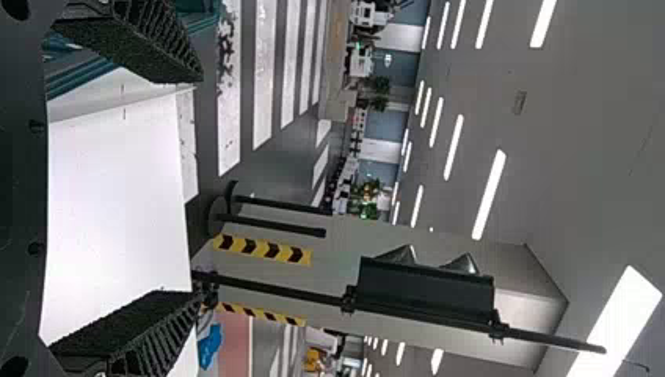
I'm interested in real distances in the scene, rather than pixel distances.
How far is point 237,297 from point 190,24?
2.79 m

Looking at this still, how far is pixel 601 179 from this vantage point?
2289 millimetres

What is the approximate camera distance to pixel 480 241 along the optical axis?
3142 mm

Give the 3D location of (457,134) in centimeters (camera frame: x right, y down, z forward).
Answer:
(230.2, -97.4, 628.0)

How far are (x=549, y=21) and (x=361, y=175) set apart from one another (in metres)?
11.81

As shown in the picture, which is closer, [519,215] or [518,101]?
[519,215]

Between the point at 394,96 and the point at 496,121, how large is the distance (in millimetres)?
10217

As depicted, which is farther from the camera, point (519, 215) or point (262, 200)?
point (519, 215)

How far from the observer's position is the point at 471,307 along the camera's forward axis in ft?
5.82

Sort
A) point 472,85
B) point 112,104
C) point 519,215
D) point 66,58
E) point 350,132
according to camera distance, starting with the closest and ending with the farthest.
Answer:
1. point 66,58
2. point 112,104
3. point 519,215
4. point 472,85
5. point 350,132

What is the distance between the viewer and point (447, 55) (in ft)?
27.73

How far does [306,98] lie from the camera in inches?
212.69

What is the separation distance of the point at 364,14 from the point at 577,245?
7605 millimetres

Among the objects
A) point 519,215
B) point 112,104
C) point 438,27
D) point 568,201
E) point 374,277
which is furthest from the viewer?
point 438,27

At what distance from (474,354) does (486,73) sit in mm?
4133

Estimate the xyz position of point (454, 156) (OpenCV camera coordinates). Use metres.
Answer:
(2.258, -0.571, 6.323)

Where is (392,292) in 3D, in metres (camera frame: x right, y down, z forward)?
(0.322, 0.567, 1.817)

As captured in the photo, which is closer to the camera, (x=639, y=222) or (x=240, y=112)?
(x=639, y=222)

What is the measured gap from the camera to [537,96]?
3415 mm

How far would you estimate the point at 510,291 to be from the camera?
2.49 meters

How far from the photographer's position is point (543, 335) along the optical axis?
5.523ft

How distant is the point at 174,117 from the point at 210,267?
234.5 centimetres

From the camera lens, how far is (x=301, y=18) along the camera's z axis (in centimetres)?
432.7
